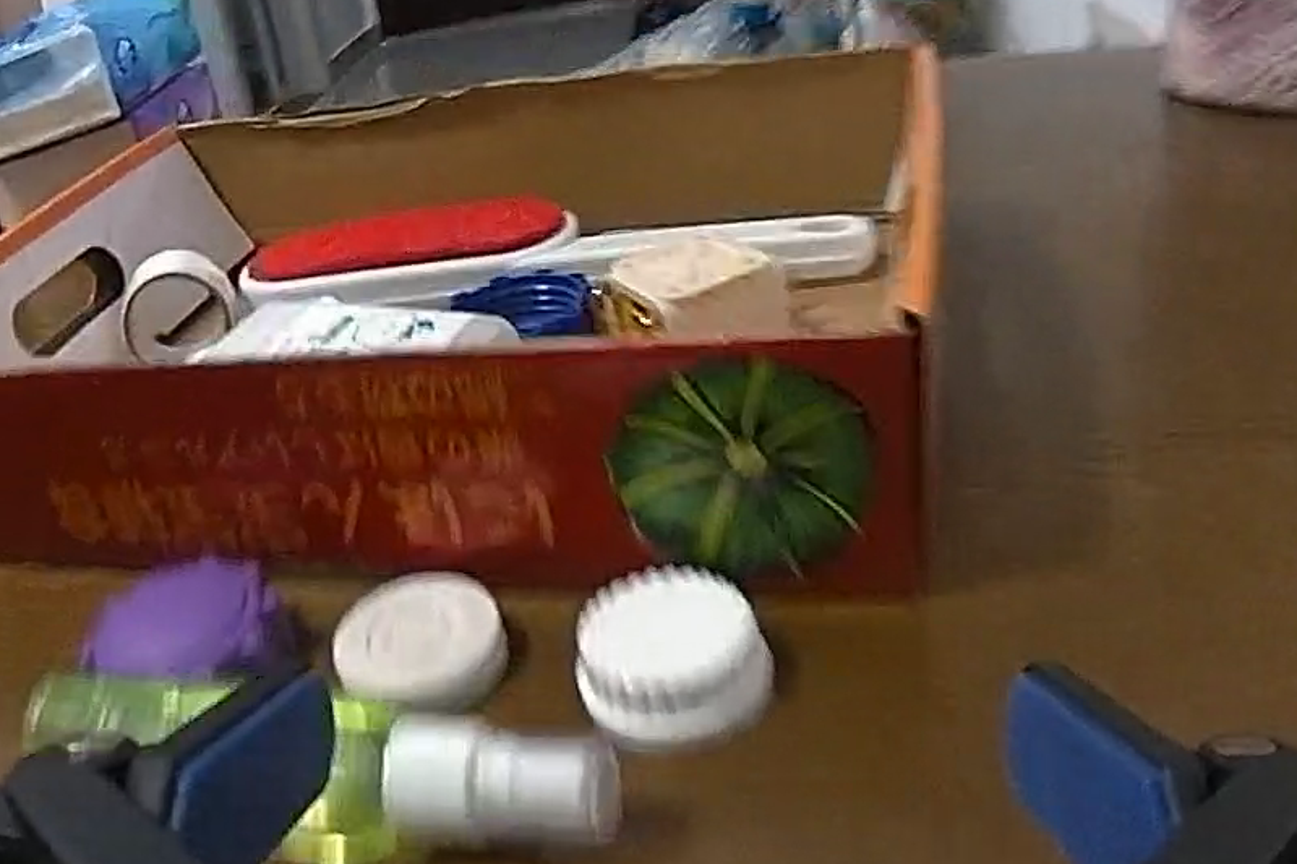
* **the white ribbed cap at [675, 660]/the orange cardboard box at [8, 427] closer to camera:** white ribbed cap
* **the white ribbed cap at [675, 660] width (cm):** 3.9
